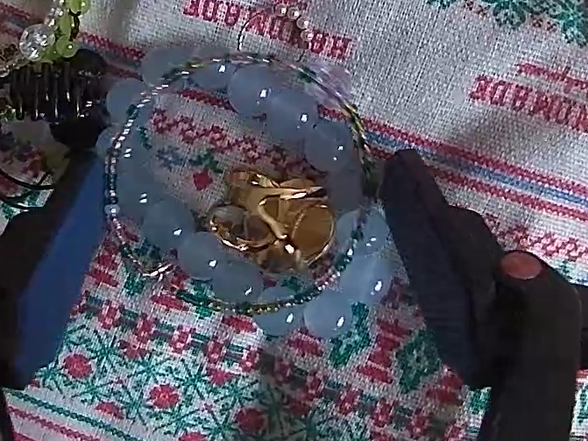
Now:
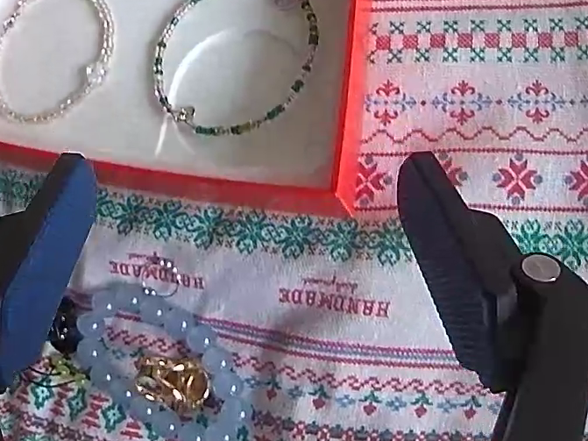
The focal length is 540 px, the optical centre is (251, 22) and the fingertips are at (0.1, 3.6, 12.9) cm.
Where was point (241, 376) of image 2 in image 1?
[380, 219]
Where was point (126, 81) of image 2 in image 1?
out of view
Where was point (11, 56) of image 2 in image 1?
out of view
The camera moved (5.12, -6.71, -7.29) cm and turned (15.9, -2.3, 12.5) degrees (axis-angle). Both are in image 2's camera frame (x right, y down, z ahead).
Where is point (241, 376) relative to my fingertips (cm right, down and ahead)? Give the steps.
Match in image 1: (380, 219)
Lens distortion: significant, but it mostly cancels in the depth
Corrected for the turn = (380, 219) rotated by (-15.9, 2.3, -12.5) degrees = (489, 373)
Disparity in x = 489 - 241 = 248 px
Pixels from centre = 489 - 251 = 238 px
Depth = (focal length * move right - pixels from centre * move ahead) / disparity = (540 * 5.12 - 238 * (-7.29)) / 248 = (2764.8 - (-1735.02)) / 248 = 4499.82 / 248 = 18.1 cm
Right of the camera ≈ -0.4 cm
Down from the camera ≈ 14.0 cm
From the fingertips = (right, down, depth) - fingertips = (-0.4, 14.0, 18.1) - (0.1, 3.6, 12.9) = (-0.5, 10.4, 5.2) cm
Between the fingers? no
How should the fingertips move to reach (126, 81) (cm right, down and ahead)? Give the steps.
Match in image 1: out of view, so can't triangulate
Depth ≈ 20.1 cm
Right of the camera ≈ -4.8 cm
Down from the camera ≈ 2.3 cm
From the fingertips = (right, down, depth) - fingertips = (-4.8, 2.3, 20.1) - (0.1, 3.6, 12.9) = (-4.9, -1.3, 7.2) cm
Between the fingers? no
